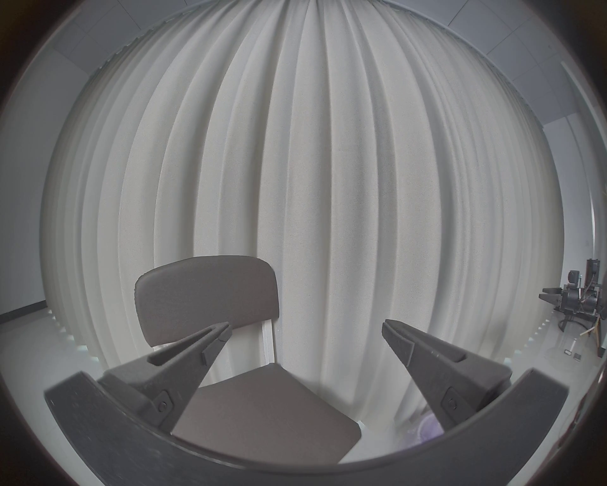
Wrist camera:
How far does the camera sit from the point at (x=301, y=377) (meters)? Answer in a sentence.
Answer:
The camera is 0.483m from the point at (x=301, y=377).
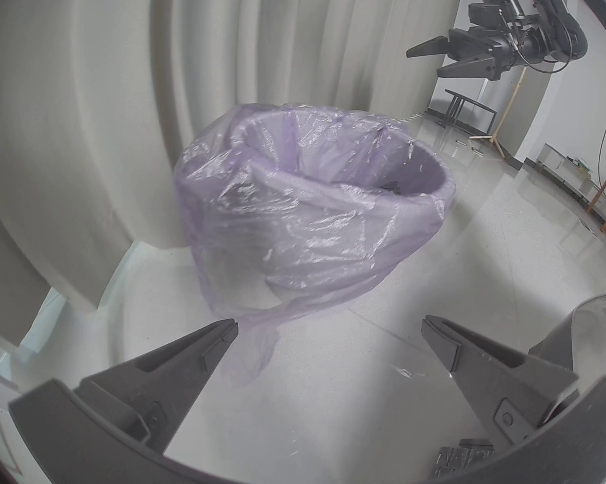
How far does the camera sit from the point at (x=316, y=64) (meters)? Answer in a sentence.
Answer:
The camera is 0.400m from the point at (x=316, y=64).
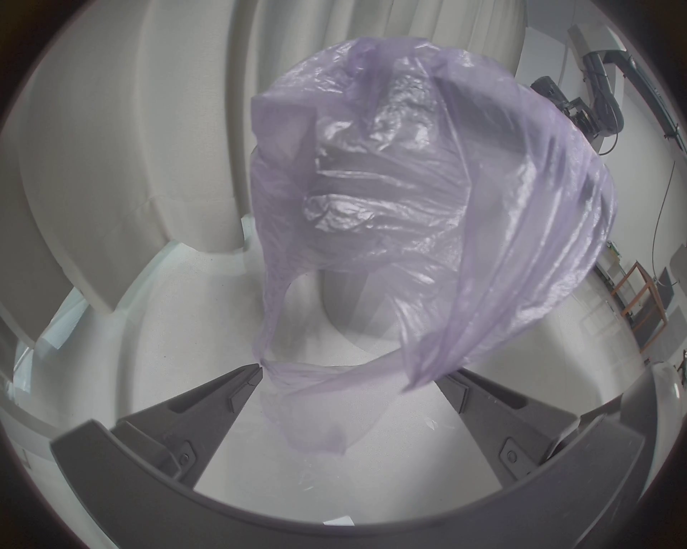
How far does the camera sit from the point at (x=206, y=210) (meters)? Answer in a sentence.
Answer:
The camera is 0.195m from the point at (x=206, y=210).
